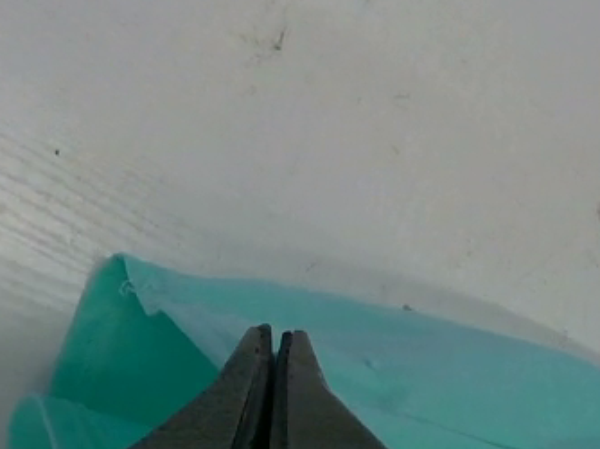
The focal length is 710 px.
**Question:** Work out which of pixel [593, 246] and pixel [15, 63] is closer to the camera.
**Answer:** pixel [15, 63]

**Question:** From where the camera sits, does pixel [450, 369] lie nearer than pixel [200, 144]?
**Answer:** no

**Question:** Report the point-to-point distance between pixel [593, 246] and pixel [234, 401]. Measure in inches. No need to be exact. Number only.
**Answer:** 12

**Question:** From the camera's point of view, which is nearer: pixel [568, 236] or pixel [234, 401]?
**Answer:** pixel [234, 401]

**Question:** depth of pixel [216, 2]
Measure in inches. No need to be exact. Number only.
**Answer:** 11

